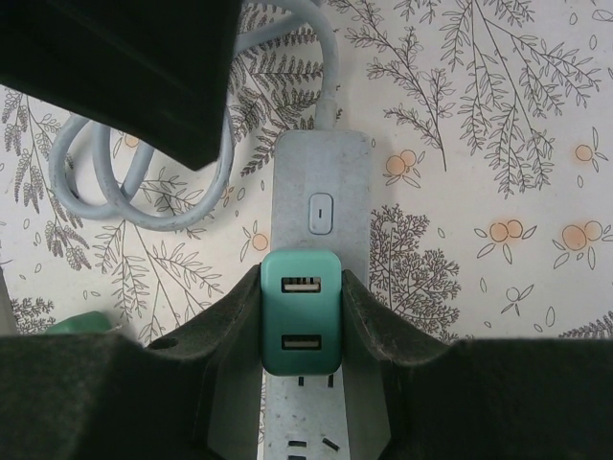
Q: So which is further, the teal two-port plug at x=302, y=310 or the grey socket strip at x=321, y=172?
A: The grey socket strip, it's more distant.
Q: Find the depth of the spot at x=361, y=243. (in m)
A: The camera is 0.164 m from the spot at x=361, y=243.
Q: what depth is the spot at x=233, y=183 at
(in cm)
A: I'd say 19.7 cm.
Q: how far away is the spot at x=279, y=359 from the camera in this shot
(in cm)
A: 11.8 cm or so.
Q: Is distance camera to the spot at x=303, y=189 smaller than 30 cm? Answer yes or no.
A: Yes.
